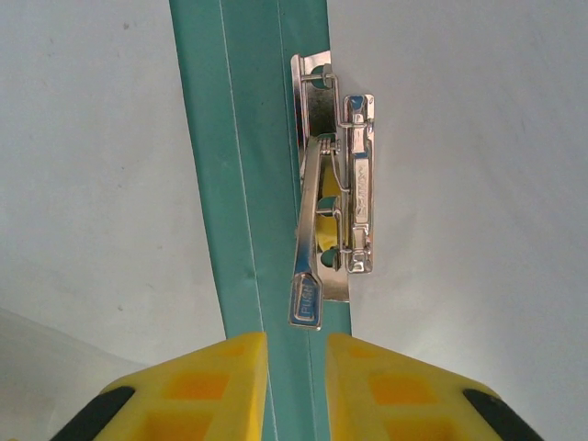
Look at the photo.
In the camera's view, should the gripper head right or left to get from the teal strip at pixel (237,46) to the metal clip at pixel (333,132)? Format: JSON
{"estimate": "right"}
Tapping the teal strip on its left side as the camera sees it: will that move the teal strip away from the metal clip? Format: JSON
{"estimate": "no"}
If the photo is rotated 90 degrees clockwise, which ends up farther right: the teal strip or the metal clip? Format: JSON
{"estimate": "the teal strip"}
